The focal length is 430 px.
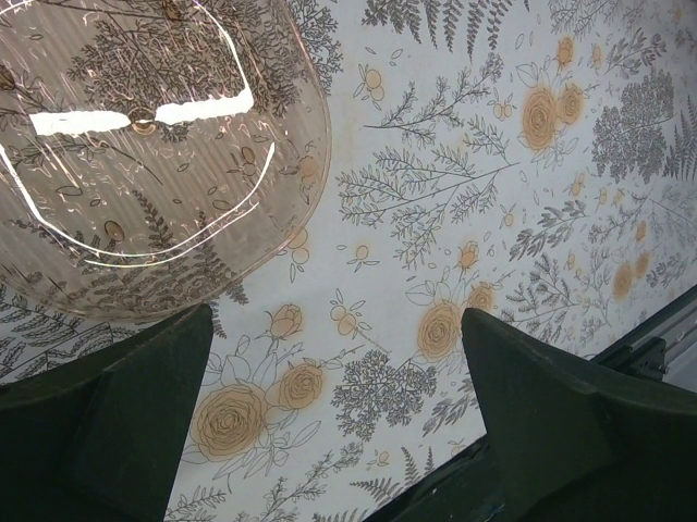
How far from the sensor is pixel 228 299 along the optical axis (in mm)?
203

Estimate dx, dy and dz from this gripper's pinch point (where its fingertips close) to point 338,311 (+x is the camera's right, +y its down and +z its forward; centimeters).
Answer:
(0.0, 0.8, 9.0)

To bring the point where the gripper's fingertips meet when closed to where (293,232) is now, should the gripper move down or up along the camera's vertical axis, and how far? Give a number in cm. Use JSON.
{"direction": "up", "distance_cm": 3.5}

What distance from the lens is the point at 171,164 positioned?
179mm

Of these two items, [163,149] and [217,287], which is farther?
[217,287]

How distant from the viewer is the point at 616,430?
66mm

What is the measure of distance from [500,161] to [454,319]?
113 mm

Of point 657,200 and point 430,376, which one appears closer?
point 430,376

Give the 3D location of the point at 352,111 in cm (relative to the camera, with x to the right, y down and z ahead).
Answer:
(0.6, -8.0, 22.3)

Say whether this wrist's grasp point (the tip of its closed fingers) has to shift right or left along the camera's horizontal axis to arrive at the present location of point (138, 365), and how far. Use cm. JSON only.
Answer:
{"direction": "left", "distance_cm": 4.5}

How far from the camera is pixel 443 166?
0.871 ft

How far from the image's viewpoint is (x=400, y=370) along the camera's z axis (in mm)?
275

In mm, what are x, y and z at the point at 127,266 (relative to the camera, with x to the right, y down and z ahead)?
(-88, 1, 177)

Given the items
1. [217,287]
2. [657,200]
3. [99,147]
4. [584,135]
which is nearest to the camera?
[99,147]

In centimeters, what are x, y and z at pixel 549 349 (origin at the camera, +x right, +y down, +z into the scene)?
(5.0, 2.0, 10.1)

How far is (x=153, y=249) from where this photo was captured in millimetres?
181

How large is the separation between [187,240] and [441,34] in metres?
0.19

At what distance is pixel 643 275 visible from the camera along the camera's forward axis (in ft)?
1.48

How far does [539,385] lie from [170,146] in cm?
16.2

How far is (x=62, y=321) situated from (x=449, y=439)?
0.869 ft

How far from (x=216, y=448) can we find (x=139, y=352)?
0.14m

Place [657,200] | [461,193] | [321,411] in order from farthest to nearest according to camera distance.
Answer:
1. [657,200]
2. [461,193]
3. [321,411]

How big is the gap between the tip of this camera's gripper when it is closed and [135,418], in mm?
72

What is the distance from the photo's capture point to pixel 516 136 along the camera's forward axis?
0.30m

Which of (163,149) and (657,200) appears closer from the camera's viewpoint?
(163,149)

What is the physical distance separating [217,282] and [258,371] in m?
0.05

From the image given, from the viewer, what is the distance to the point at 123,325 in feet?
0.59
